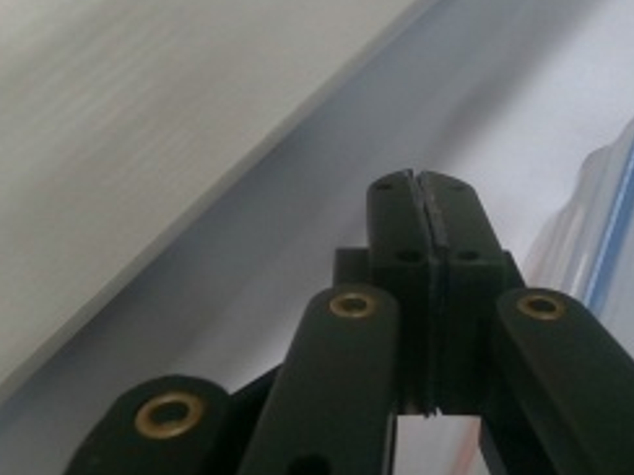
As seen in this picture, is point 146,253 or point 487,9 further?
point 487,9

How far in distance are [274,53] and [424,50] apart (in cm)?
5.4

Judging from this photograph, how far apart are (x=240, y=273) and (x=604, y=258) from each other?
0.359 ft

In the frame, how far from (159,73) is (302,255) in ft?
0.227

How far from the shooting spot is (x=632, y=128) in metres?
0.184

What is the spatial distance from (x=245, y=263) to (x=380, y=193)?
6.7cm

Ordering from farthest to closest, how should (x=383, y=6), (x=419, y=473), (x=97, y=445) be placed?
(x=383, y=6) > (x=419, y=473) > (x=97, y=445)

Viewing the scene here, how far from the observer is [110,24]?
178 millimetres

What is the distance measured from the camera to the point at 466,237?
0.093m

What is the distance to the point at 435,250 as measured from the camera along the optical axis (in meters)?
0.090

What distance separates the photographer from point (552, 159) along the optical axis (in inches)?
7.20

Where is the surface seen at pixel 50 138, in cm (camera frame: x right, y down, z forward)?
(-7.5, -2.8, 16.8)

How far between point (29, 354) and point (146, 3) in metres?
0.108

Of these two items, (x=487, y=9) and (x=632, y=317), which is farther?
(x=487, y=9)

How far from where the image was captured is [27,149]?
0.167 metres

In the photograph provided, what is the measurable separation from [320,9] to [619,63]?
4.32 inches

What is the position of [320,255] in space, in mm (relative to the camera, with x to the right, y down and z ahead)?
(2, 6, 175)

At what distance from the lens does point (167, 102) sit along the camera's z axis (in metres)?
0.171

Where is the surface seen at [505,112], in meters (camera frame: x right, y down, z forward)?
(0.065, -0.043, 0.188)

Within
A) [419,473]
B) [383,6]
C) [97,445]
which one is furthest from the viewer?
[383,6]

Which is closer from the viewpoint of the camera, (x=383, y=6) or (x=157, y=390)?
(x=157, y=390)

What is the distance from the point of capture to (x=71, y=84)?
173 millimetres

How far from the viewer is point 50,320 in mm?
154
